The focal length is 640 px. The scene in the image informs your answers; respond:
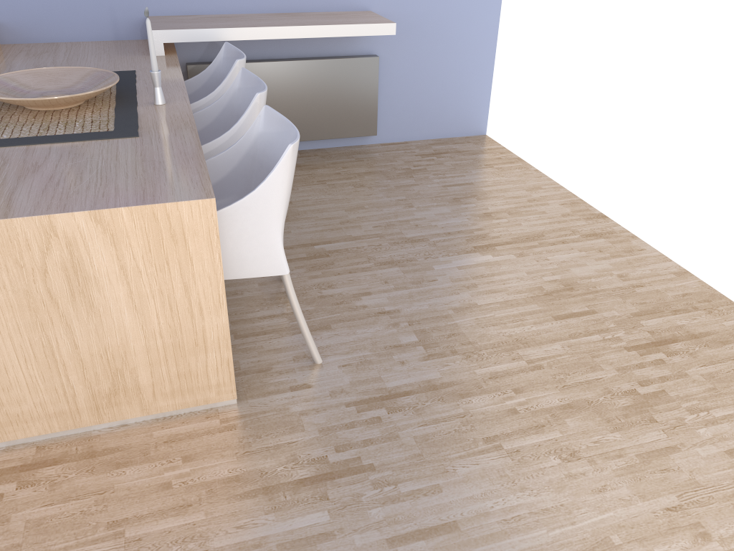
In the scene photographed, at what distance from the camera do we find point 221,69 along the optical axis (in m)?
3.23

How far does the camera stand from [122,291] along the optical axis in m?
1.74

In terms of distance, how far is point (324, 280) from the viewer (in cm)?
273

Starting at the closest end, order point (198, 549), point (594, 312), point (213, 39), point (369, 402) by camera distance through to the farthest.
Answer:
point (198, 549) < point (369, 402) < point (594, 312) < point (213, 39)

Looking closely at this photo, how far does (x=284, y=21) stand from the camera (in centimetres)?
345

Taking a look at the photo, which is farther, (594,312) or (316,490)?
(594,312)

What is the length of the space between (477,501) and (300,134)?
2.84m

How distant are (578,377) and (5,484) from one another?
180cm

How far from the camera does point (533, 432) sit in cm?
197

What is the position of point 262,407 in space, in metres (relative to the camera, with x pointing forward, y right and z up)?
(2.04, -0.34, -0.42)

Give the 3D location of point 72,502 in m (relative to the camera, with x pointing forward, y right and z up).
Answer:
(1.71, -0.79, -0.61)

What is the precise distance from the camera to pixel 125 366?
1.86m

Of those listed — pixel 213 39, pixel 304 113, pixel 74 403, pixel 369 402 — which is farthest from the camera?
pixel 304 113

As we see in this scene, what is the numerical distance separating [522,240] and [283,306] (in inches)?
49.5

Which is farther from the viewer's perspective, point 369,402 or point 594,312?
point 594,312

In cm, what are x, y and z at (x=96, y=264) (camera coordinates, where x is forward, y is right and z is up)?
(168, -72, 3)

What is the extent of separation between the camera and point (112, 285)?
1.73 meters

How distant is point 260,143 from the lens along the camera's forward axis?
7.39 ft

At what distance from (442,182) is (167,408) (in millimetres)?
2261

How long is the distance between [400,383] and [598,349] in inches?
30.3

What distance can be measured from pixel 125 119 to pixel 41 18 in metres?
1.62

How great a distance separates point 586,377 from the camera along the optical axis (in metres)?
2.21

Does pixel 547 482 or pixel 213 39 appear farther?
pixel 213 39
